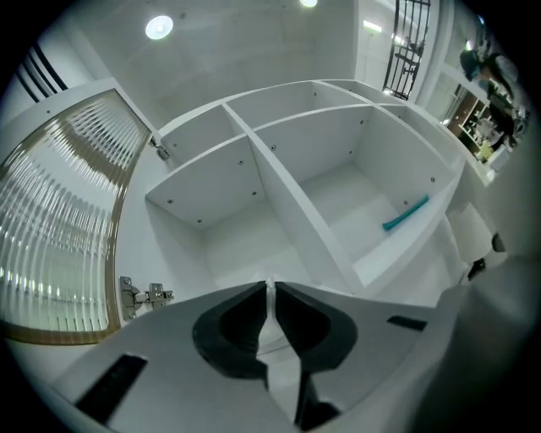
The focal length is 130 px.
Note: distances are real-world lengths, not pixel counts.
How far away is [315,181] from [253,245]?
318 mm

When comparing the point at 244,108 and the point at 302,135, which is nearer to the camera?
the point at 302,135

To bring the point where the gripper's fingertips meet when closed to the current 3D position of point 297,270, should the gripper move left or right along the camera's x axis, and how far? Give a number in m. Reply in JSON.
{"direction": "right", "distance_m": 0.069}

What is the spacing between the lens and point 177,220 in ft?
1.055

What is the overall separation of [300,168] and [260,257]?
304 millimetres

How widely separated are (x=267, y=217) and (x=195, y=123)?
1.511 ft

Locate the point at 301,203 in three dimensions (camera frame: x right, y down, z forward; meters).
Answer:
(0.039, -0.017, 0.152)

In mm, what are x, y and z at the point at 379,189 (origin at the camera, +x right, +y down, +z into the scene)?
(422, -109, 395)

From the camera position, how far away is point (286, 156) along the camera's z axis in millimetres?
322

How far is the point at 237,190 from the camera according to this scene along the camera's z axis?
0.359m

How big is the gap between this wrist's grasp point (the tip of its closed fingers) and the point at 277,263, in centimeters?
25.8

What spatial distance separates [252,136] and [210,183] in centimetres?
15.3

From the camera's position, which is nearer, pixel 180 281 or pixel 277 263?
pixel 180 281

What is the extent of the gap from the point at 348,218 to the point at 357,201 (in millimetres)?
79

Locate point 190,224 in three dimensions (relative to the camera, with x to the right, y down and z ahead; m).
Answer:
(-0.261, 0.023, 0.384)

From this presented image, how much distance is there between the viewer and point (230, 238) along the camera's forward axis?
40.7 cm

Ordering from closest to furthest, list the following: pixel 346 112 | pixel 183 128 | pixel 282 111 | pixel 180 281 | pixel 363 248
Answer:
1. pixel 180 281
2. pixel 346 112
3. pixel 363 248
4. pixel 183 128
5. pixel 282 111

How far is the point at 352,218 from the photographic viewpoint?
0.374 m

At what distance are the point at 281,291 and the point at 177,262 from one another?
274 millimetres

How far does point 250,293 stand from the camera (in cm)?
8.8

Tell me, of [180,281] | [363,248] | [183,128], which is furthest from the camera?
[183,128]

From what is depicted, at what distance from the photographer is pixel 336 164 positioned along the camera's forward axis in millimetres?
449

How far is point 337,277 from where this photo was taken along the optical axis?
131 millimetres

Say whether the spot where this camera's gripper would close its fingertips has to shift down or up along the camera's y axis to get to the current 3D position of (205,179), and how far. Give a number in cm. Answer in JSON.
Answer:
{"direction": "up", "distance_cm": 14.3}

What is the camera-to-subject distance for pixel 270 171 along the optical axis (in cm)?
20.7

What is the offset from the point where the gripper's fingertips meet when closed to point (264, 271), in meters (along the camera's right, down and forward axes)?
(-0.024, 0.103, 0.241)

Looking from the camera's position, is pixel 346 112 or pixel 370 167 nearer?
pixel 346 112
